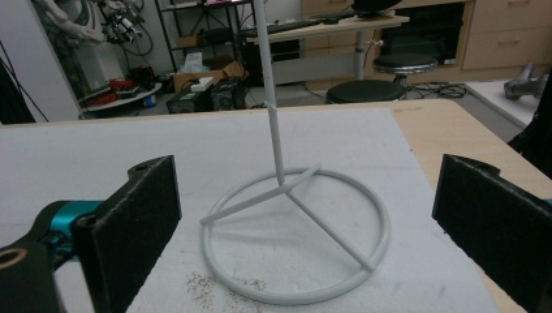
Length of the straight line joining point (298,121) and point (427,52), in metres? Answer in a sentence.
The distance of point (298,121) from point (427,52) is about 2.468 metres.
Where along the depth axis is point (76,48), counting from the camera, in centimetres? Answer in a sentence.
The camera sees point (76,48) at a depth of 244.5 centimetres.
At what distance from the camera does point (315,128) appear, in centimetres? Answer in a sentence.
From where the picture was taken, point (315,128) is about 35.6 centimetres away.
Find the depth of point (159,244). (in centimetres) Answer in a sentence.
The range from the camera to point (159,244) is 8.0 centimetres.
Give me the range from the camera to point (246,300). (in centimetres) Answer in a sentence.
The distance from the camera to point (246,300) is 16.2 centimetres.
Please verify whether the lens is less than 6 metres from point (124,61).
Yep.
